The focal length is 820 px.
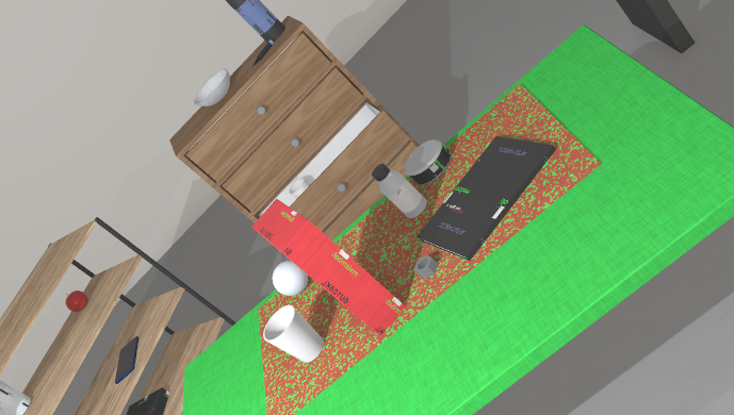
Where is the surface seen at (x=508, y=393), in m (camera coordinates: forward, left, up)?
(2.011, -0.349, -0.458)

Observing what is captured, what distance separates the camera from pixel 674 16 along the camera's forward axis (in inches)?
93.20

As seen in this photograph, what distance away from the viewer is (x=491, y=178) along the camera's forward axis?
1.337 meters

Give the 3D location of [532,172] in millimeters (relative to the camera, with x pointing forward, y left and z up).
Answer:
(1270, -255, 53)

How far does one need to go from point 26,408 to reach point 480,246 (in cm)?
153.6

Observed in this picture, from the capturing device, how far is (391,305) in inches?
50.13

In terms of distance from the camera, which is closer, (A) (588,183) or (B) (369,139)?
(A) (588,183)

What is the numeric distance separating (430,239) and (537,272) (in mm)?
255

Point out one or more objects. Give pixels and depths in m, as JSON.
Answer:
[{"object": "can", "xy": [427, 162], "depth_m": 1.465}, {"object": "cup", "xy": [294, 336], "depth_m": 1.332}, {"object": "box", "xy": [328, 265], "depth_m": 1.215}, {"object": "nut", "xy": [425, 267], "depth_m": 1.285}]

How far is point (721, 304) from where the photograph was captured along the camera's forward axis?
175.2 cm

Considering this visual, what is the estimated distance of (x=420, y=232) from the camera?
1.378 metres

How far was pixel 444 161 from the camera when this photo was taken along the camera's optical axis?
4.827ft

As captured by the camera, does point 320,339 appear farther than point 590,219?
Yes

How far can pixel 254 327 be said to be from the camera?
1594 mm

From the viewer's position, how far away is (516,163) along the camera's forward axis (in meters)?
1.316

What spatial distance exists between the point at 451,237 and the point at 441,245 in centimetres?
2.0

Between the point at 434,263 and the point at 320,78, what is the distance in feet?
4.574

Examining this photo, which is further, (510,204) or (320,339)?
(320,339)
